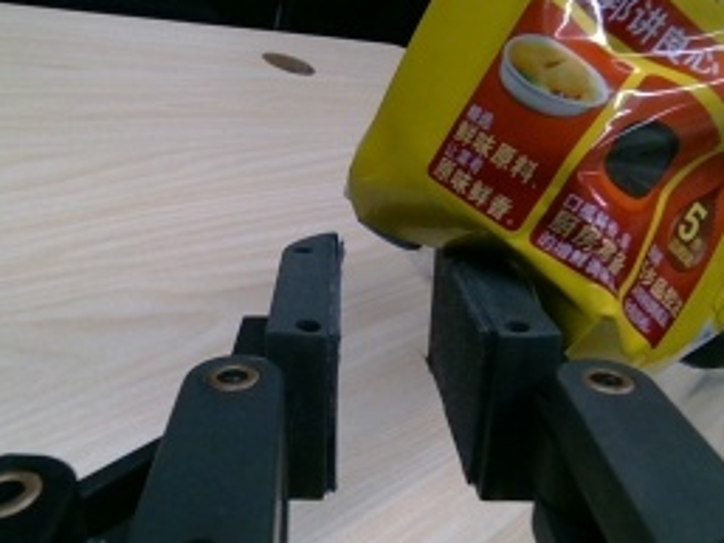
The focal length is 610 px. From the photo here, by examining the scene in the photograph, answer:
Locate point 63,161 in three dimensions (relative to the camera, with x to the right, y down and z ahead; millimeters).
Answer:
(-152, -56, 307)

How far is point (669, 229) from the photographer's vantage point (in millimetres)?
101

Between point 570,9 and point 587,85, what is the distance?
12mm

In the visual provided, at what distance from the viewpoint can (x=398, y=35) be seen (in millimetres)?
1596

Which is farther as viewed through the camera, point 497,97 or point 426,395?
point 426,395

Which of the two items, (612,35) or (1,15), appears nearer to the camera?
(612,35)

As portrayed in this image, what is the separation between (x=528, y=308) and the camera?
0.280 feet

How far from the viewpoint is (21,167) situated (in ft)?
0.953

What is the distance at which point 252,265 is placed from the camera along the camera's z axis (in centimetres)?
29.0

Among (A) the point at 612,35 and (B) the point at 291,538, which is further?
(B) the point at 291,538

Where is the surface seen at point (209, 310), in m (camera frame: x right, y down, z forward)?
(-0.064, 0.017, 0.254)

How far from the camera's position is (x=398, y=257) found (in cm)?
34.4

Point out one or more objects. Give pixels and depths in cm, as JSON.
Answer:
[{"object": "pouch", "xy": [652, 108], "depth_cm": 9.5}]

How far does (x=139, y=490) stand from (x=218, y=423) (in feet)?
0.047

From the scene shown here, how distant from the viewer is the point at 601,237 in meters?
0.096

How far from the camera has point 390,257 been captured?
0.340 meters

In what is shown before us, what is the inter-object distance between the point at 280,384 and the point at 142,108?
0.361 m
